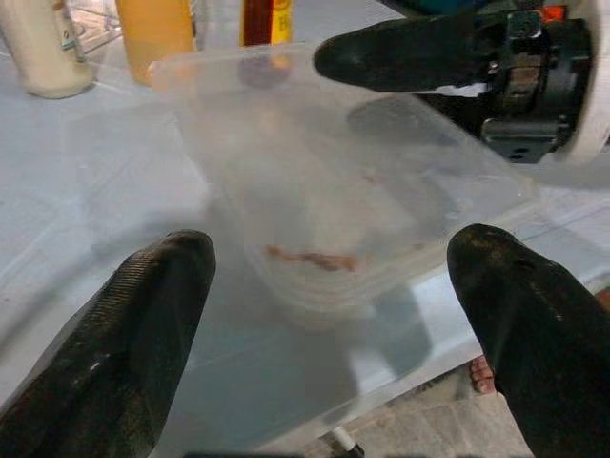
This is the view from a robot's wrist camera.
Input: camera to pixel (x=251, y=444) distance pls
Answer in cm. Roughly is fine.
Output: About 13 centimetres
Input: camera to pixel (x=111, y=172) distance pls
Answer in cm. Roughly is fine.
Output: About 22 centimetres
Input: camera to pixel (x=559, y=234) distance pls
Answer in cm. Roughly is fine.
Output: About 23 centimetres
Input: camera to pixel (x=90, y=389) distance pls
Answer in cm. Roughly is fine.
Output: About 5 centimetres
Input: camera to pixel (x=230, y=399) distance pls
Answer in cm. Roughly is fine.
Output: About 14 centimetres
